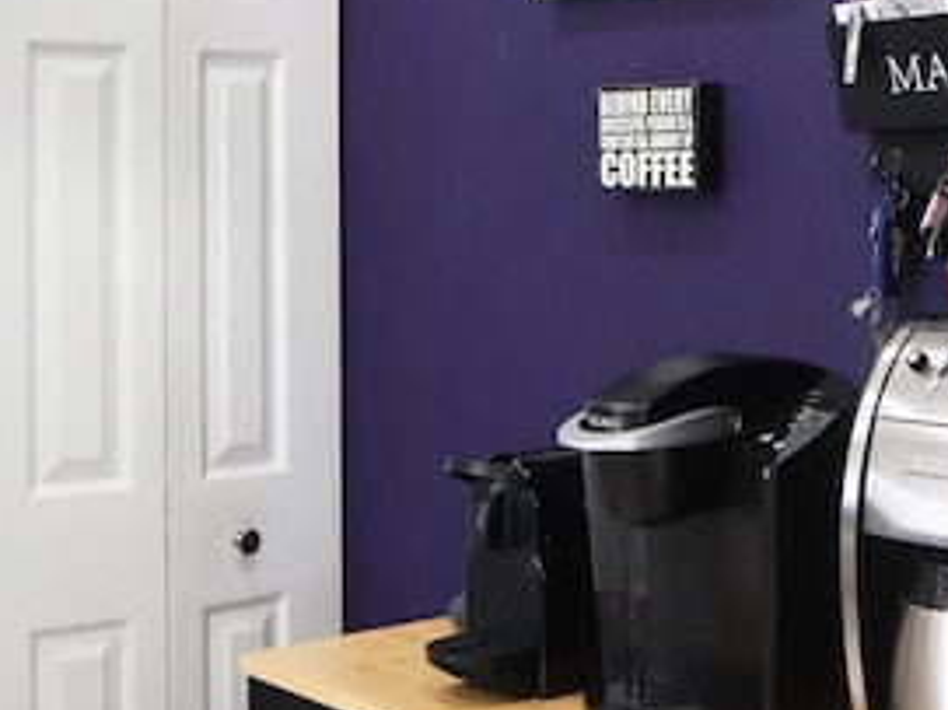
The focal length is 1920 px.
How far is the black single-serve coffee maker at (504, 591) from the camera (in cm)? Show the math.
Opposite edges: (513, 452), (513, 699)
True size ≈ 28.3 cm
Apparent size = 699 − 452 = 247 px
Depth = focal length × true size / apparent size = 1920 × 28.3 / 247 = 220.0 cm
